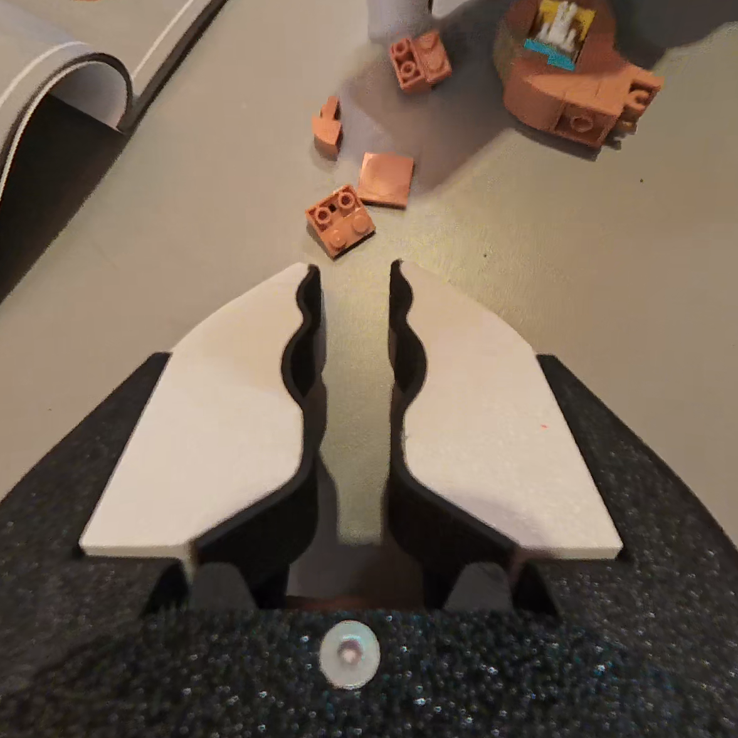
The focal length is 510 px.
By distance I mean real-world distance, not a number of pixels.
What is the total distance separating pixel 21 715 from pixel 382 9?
0.194 metres

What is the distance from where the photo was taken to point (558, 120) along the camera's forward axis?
0.143 meters

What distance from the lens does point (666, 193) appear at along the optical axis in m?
0.149

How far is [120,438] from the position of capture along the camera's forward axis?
3.04 inches

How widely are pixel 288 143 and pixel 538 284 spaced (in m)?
0.091

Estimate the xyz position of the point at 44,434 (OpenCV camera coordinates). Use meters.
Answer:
(-0.096, 0.018, 0.150)

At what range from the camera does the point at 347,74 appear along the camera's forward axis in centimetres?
15.8

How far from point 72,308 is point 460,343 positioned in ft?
0.407

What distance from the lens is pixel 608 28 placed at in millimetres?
138

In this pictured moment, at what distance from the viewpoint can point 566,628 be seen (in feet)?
0.184

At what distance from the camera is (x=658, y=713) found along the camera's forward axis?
0.164ft

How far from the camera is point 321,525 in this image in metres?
0.144

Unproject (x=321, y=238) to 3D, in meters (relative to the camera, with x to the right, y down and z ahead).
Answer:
(-0.015, -0.040, 0.147)

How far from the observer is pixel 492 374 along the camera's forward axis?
91 mm

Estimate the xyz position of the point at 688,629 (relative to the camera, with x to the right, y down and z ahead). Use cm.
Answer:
(3.4, 2.7, 5.9)
